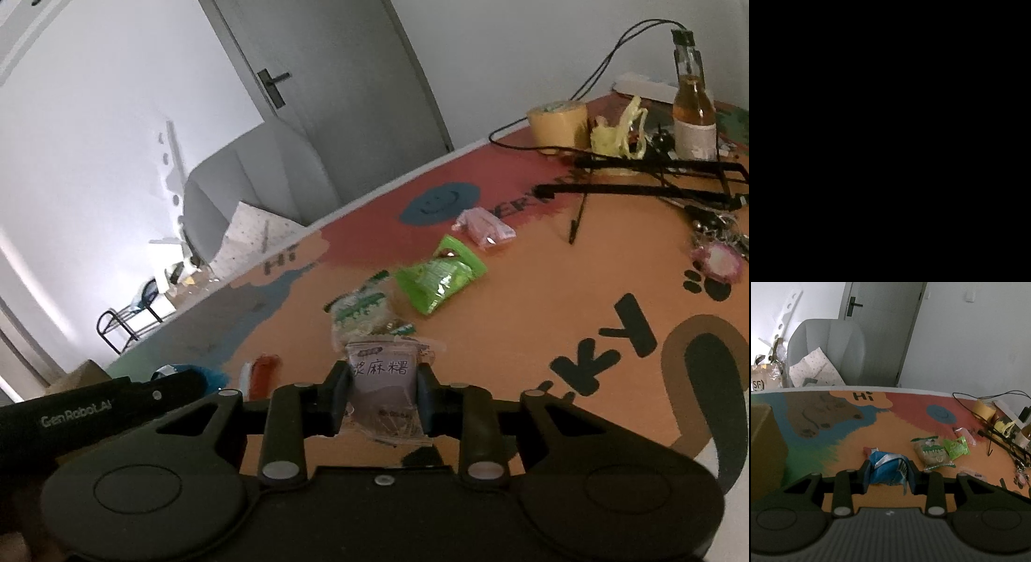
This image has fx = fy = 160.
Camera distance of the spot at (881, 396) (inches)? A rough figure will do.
17 in

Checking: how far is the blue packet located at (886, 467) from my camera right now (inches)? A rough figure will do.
5 in

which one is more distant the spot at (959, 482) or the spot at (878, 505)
the spot at (878, 505)

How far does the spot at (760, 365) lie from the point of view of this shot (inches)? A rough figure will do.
43 in

